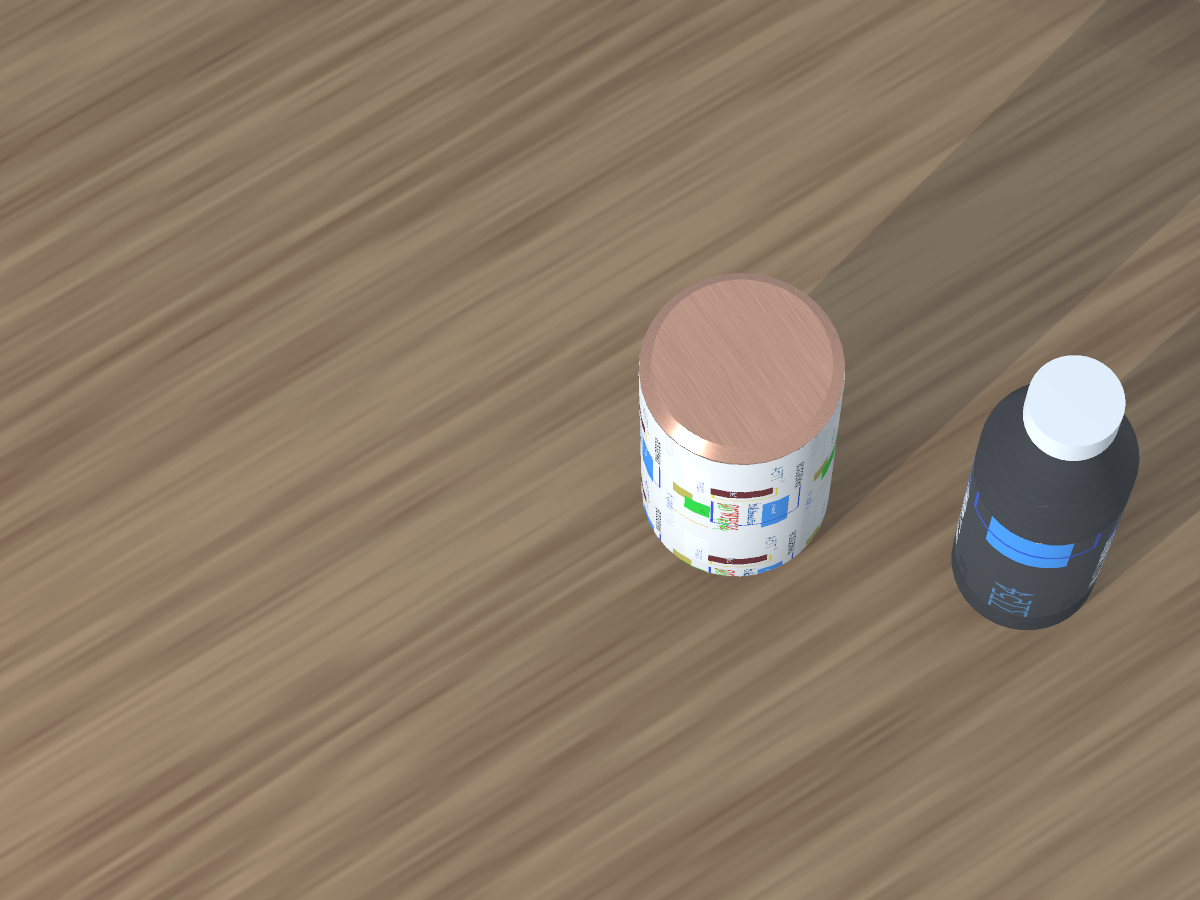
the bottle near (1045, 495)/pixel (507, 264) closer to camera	The bottle near (1045, 495)
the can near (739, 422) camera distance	1.017 metres
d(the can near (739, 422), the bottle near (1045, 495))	0.099 metres
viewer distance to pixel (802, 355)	1.025 metres
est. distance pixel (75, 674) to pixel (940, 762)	0.302 metres
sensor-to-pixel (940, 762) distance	1.102 metres
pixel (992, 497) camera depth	1.025 metres
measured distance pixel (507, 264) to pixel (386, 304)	0.046 metres
